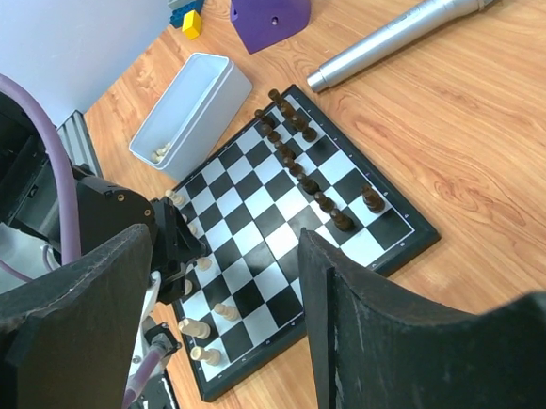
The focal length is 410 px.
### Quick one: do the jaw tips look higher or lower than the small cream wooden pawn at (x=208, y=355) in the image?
Higher.

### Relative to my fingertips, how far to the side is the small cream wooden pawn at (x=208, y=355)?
1.0 in to the left.

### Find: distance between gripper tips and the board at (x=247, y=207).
13.4 in.

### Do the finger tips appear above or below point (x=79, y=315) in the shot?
Above.

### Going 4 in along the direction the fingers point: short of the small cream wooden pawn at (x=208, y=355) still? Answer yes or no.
No.

